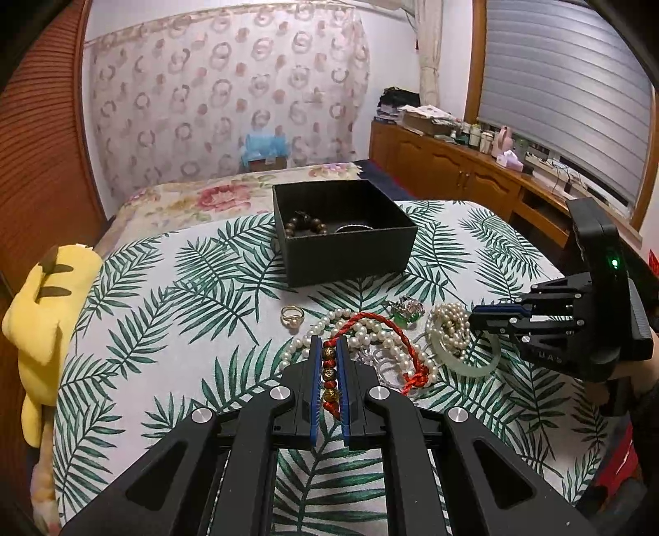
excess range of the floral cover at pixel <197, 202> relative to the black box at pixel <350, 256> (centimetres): 78.5
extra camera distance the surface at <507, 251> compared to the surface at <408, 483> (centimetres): 28.0
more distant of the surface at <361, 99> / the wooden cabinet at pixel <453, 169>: surface at <361, 99>
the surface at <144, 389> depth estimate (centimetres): 14.7
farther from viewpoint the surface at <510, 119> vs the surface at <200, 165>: surface at <200, 165>
